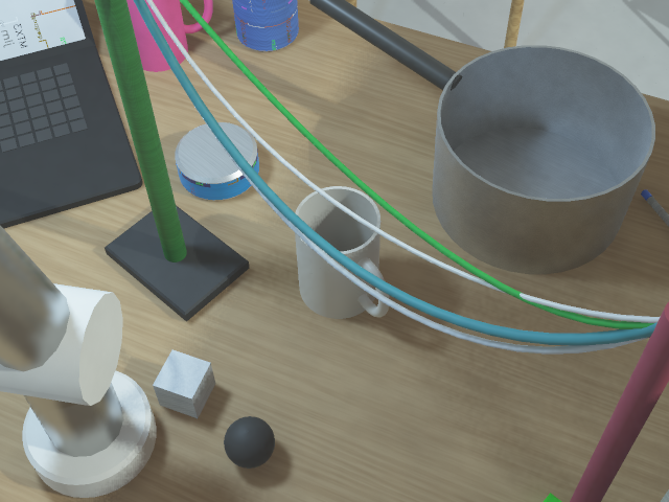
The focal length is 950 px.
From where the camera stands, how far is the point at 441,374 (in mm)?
851

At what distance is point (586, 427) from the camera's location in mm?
819

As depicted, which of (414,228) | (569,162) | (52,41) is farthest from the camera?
(52,41)

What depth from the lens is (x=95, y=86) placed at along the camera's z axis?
1.06m

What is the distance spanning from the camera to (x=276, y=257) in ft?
3.06

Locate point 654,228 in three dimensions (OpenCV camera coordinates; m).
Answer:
(0.320, -0.022, 0.945)

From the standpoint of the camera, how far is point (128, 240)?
36.54 inches

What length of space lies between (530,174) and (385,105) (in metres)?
0.18

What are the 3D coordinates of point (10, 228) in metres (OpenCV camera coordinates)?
(-0.328, -0.023, 0.958)

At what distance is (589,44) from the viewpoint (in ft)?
7.81

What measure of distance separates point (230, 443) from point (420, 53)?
16.39 inches

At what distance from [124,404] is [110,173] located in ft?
0.94

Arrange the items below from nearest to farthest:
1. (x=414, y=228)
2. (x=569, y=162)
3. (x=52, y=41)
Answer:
(x=414, y=228) < (x=569, y=162) < (x=52, y=41)

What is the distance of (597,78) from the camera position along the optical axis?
3.072ft

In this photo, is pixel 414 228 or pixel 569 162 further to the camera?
pixel 569 162

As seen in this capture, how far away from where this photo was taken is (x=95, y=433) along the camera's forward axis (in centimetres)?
75.1

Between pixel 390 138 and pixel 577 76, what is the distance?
0.671 feet

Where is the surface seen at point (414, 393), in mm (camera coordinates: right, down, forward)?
(71, 127, 841)

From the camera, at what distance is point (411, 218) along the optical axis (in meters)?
0.96

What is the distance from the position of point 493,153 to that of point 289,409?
0.36 meters

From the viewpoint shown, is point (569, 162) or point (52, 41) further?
point (52, 41)

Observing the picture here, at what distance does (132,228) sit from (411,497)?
380 millimetres
